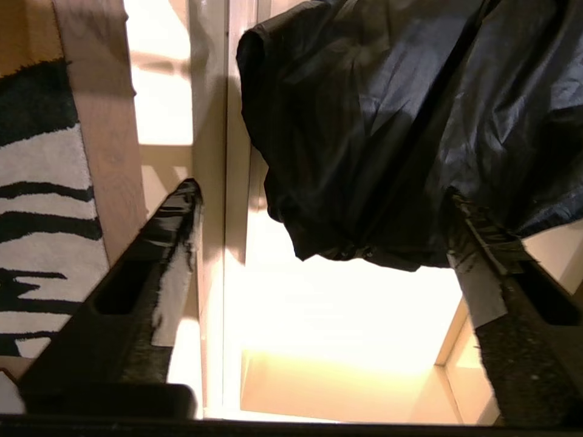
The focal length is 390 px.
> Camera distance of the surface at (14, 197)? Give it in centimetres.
59.3 centimetres
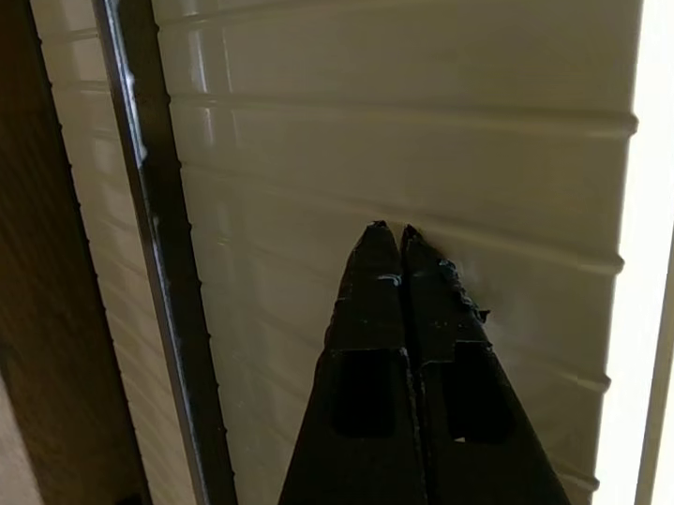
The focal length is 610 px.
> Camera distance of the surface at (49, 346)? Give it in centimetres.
45.3 centimetres
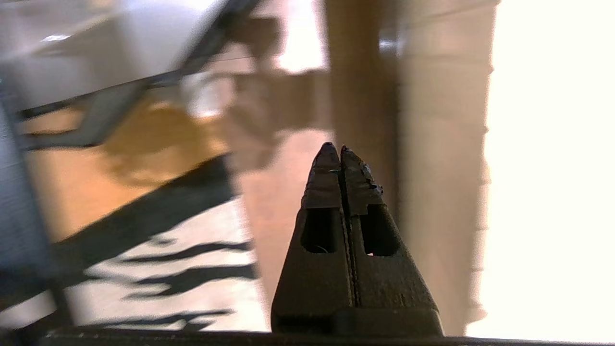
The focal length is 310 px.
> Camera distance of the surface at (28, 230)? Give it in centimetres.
62.9 centimetres
